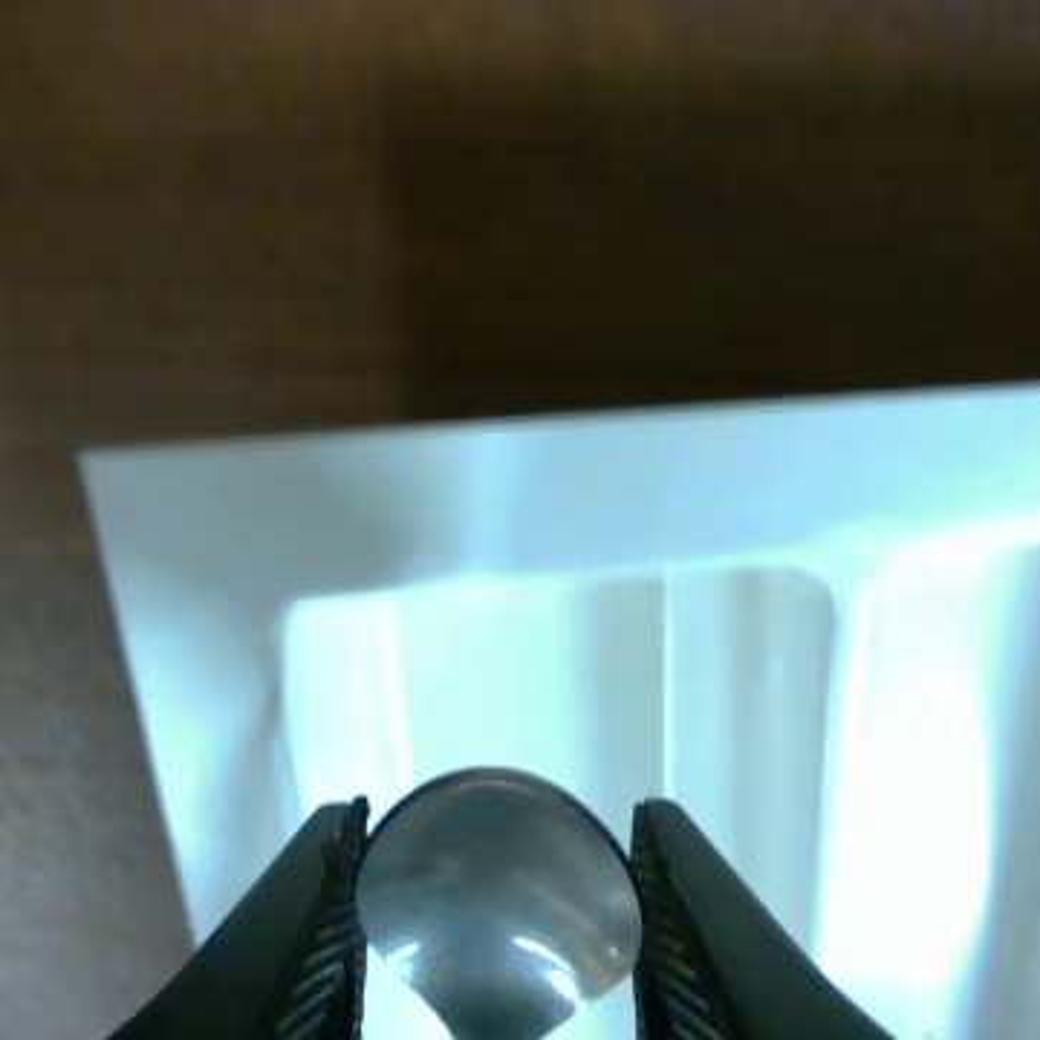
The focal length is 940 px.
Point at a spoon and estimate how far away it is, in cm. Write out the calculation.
Location: (495, 885)
Endpoints: (410, 983), (592, 815)
Size in pixels = √((592 - 410)² + (983 - 815)²) = 248 px
Actual size ≈ 2.3 cm
Depth = focal length × actual size / size in pixels = 940 × 2.3 / 248 = 8.7 cm
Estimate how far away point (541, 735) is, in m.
0.182
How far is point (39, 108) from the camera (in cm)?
14.0
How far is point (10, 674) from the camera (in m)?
0.172
